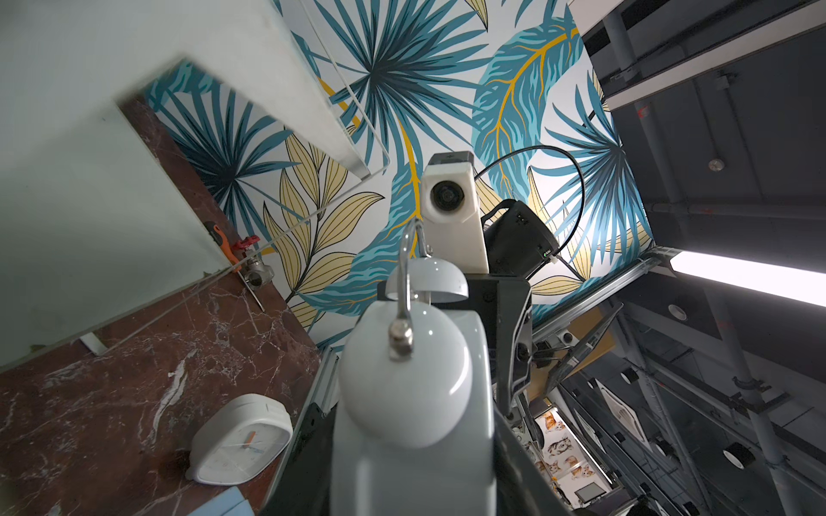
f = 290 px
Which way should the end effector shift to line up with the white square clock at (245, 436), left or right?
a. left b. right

a.

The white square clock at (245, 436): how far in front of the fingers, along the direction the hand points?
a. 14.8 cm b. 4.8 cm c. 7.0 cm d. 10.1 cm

a.

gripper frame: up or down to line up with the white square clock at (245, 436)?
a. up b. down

b.

